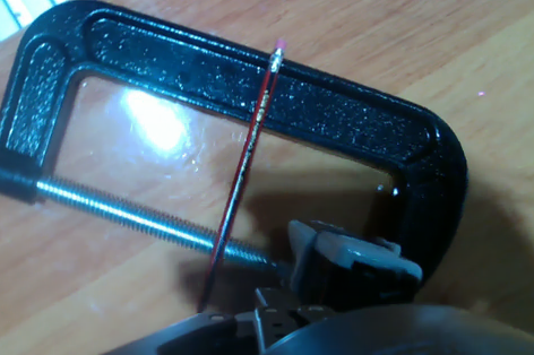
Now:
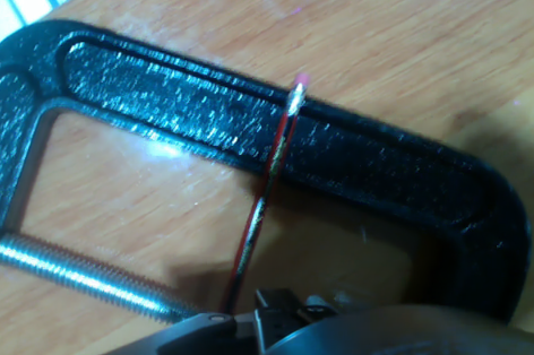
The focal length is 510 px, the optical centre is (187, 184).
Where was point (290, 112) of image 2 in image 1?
[271, 72]
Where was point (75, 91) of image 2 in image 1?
[97, 56]
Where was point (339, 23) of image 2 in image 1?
[310, 1]
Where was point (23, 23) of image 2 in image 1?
[53, 3]
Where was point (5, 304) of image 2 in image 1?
[40, 236]
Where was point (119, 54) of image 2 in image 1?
[133, 27]
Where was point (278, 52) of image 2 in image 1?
[262, 25]
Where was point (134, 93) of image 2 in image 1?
[145, 58]
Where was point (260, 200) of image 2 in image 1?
[249, 146]
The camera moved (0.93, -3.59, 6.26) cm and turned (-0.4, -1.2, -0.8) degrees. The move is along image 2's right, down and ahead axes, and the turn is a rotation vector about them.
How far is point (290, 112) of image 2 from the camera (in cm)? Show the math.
Match in image 1: (271, 72)
Lens distortion: small
Corrected for the turn = (271, 72) rotated by (0.4, 1.2, 0.8) degrees = (284, 69)
Disparity in y = 69 - 112 = -43 px
Pixels from centre = 69 - 184 = -115 px
Depth = (focal length * move down - pixels from centre * move ahead) / disparity = (510 * (-3.59) - (-115) * 6.26) / (-43) = (-1830.9 - (-719.9)) / (-43) = -1111 / (-43) = 25.8 cm
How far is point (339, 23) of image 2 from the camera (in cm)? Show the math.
Match in image 1: (310, 1)
Lens distortion: small
Corrected for the turn = (310, 1) rotated by (0.4, 1.2, 0.8) degrees = (324, -2)
Disparity in y = -2 - 23 = -25 px
Pixels from centre = -2 - 184 = -186 px
Depth = (focal length * move down - pixels from centre * move ahead) / disparity = (510 * (-3.59) - (-186) * 6.26) / (-25) = (-1830.9 - (-1164.36)) / (-25) = -666.54 / (-25) = 26.7 cm
